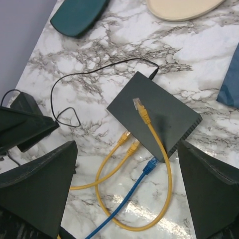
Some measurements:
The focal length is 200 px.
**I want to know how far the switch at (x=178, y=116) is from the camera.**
Somewhere near 317 millimetres.

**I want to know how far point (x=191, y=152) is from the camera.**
Somewhere near 115 millimetres.

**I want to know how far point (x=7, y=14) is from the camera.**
Somewhere near 626 millimetres.

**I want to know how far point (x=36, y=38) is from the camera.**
Somewhere near 708 millimetres.

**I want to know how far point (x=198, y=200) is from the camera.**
Somewhere near 102 millimetres.

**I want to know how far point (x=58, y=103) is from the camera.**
Somewhere near 522 millimetres.

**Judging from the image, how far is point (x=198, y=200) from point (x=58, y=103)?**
Straight line: 473 millimetres.

